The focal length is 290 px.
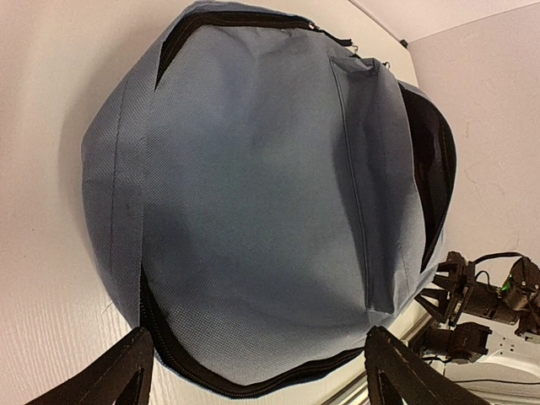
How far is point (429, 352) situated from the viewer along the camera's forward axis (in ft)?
1.678

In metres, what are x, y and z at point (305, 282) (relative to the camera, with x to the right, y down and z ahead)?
(0.029, 0.059, 0.191)

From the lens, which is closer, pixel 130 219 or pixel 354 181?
pixel 130 219

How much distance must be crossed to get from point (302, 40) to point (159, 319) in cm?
23.7

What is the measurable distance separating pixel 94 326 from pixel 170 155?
0.143 meters

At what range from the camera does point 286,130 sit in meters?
0.215

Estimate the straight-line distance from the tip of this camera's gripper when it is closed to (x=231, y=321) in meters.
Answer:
0.053

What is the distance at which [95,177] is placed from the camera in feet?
0.415

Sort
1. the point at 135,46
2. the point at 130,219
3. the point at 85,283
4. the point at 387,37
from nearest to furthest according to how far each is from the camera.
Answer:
1. the point at 130,219
2. the point at 85,283
3. the point at 135,46
4. the point at 387,37

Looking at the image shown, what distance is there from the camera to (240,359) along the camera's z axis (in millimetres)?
136

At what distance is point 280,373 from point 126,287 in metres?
0.106

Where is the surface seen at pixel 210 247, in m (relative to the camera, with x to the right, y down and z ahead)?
(-0.030, 0.029, 0.161)

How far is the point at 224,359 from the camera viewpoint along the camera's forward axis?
0.429 ft

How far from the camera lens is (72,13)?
0.576 ft

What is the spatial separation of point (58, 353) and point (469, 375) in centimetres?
96.4

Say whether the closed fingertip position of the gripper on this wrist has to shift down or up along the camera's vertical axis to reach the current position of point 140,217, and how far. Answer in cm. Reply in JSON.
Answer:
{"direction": "up", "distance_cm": 4.2}

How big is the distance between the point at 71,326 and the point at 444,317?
504 millimetres

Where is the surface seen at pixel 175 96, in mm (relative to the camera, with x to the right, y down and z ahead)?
(-52, -60, 159)

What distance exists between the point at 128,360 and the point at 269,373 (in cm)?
10.1

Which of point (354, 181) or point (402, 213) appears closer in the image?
point (402, 213)

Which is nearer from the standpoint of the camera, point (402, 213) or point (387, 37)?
point (402, 213)

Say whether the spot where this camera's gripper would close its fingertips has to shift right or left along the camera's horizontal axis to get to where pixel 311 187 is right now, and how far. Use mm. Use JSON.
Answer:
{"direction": "right", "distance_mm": 36}

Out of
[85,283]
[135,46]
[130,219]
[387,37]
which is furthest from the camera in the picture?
[387,37]

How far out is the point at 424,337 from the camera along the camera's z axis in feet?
1.718

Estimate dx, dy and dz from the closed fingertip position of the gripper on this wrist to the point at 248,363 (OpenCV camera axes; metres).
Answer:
(-0.008, 0.038, 0.044)

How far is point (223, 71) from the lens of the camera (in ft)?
0.614

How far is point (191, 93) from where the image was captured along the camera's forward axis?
168 millimetres
